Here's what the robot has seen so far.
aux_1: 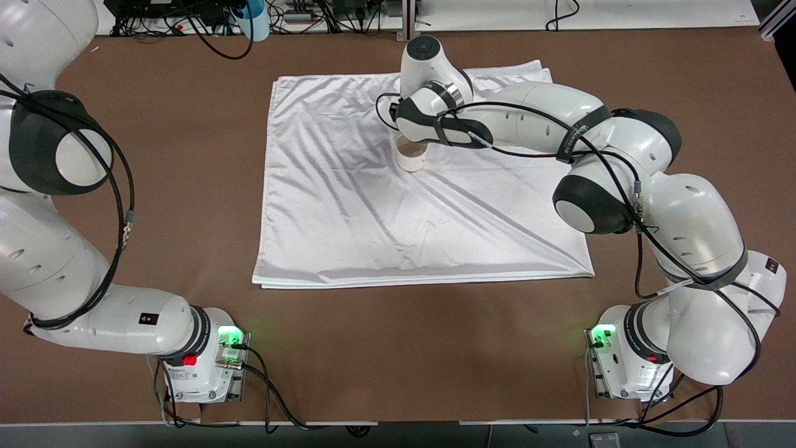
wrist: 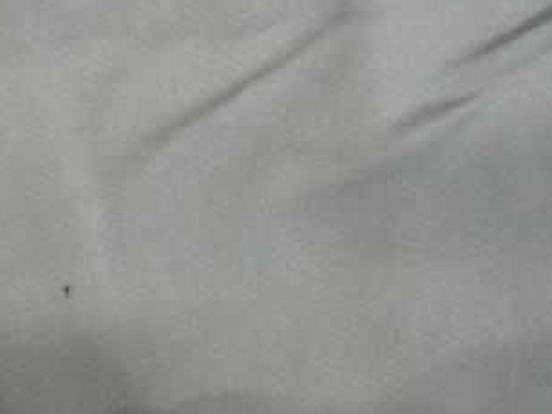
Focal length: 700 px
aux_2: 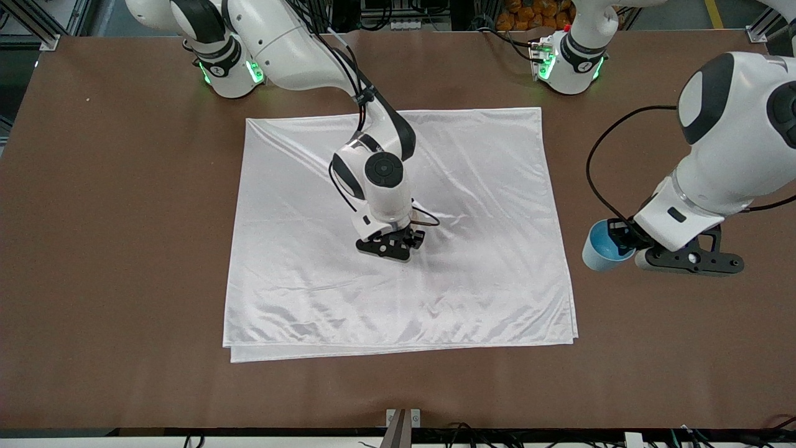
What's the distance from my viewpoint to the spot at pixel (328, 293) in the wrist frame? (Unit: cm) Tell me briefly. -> It's 20.5 centimetres away.
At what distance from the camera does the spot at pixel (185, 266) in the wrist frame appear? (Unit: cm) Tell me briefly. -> Approximately 20.2 centimetres.
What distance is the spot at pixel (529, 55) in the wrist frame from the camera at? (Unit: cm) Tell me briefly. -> Its depth is about 21.3 centimetres.
